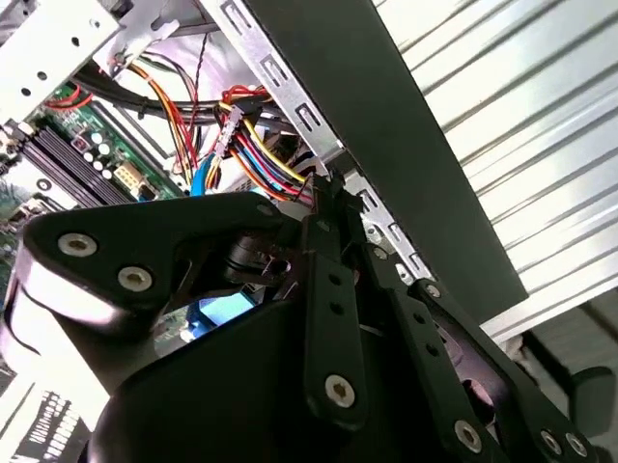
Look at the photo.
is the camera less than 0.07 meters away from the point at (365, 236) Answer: No.
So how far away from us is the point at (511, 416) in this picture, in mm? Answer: The camera is 85 millimeters from the point at (511, 416).
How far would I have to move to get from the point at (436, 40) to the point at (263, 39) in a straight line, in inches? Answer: Around 8.5 inches.
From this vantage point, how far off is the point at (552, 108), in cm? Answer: That's 33.6 centimeters.
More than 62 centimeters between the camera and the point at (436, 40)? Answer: No.
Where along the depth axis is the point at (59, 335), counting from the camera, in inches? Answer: Estimated at 2.6 inches.
